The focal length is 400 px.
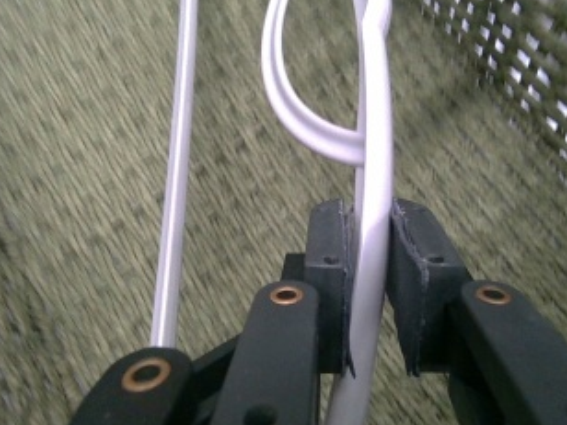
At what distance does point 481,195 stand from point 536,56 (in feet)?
0.219

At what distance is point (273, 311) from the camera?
0.066m

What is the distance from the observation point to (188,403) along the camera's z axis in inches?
2.28

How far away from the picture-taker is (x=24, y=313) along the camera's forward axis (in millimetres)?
197

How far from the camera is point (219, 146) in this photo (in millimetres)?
213

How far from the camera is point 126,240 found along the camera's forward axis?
207 millimetres

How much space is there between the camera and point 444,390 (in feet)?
0.544

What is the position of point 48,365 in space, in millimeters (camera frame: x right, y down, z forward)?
(-105, 69, 192)

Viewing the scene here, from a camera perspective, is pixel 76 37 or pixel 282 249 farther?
pixel 76 37

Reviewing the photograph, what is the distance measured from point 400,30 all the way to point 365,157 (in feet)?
0.534

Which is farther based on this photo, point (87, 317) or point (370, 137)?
point (87, 317)

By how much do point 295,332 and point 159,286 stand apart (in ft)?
0.480

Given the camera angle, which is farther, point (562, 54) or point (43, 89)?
point (43, 89)

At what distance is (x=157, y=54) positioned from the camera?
235mm

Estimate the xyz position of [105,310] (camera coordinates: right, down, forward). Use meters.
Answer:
(-0.083, 0.046, 0.199)

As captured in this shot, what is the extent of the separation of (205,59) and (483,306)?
210 mm

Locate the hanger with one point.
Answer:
[374, 127]

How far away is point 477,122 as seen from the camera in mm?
198
